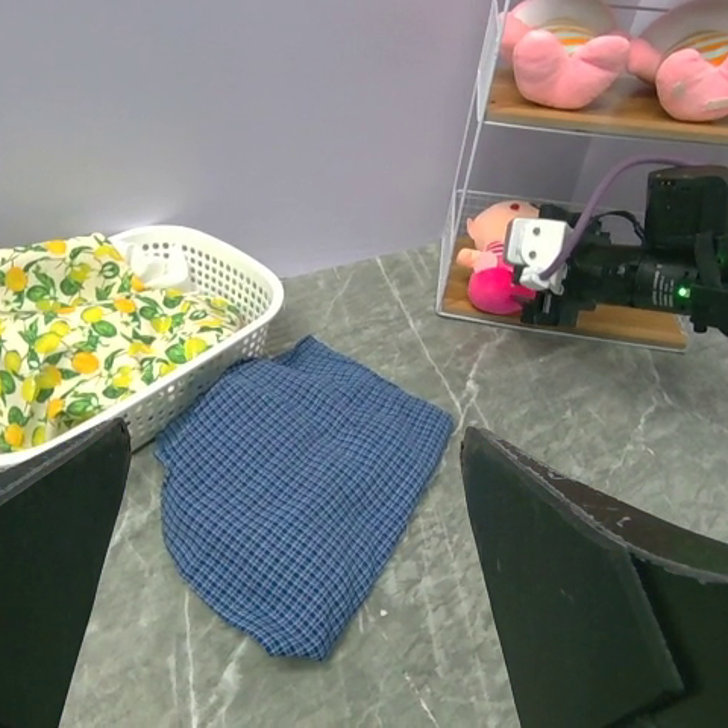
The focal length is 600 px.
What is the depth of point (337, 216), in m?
0.78
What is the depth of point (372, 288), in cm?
77.8
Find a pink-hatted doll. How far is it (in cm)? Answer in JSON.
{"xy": [493, 294], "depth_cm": 70.7}
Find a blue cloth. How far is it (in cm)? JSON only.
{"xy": [301, 463], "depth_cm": 50.2}
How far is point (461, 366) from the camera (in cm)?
67.0
